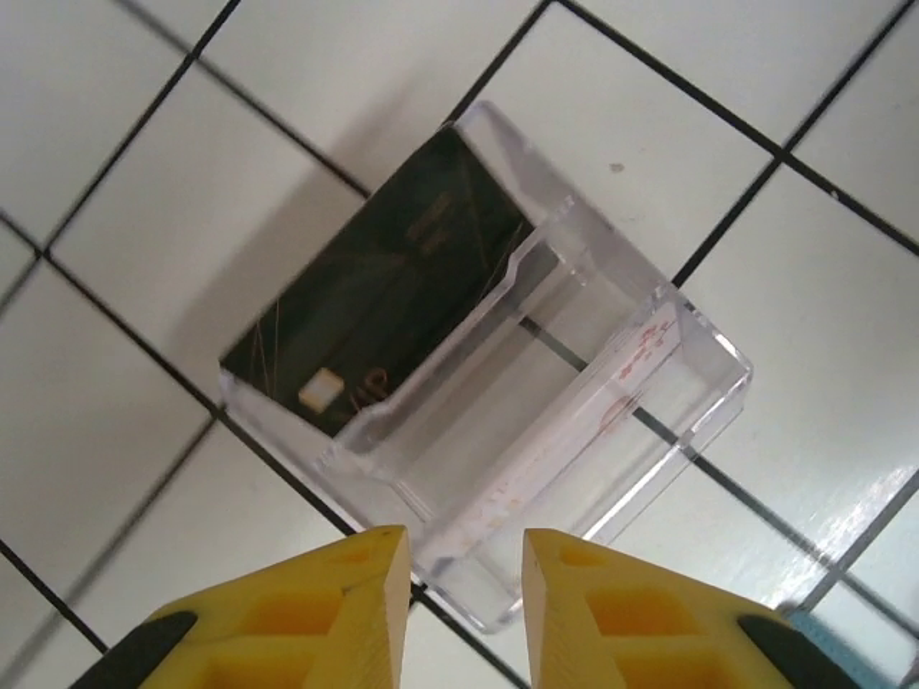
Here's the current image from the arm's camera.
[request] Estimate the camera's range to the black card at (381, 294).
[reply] 15.2 centimeters
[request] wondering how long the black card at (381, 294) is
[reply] 8.3 centimeters
